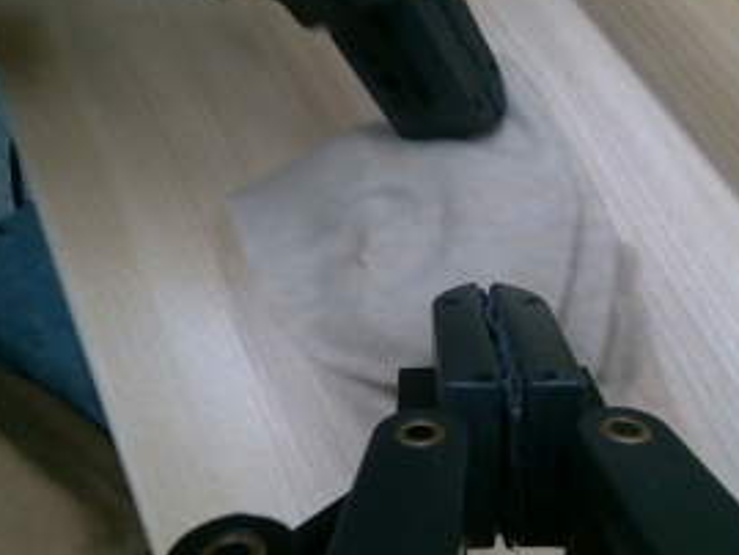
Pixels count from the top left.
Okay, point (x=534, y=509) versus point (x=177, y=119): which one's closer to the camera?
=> Point (x=534, y=509) is closer to the camera.
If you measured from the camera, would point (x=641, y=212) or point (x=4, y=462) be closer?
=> Point (x=641, y=212) is closer.
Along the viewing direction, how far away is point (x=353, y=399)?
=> 147 millimeters.
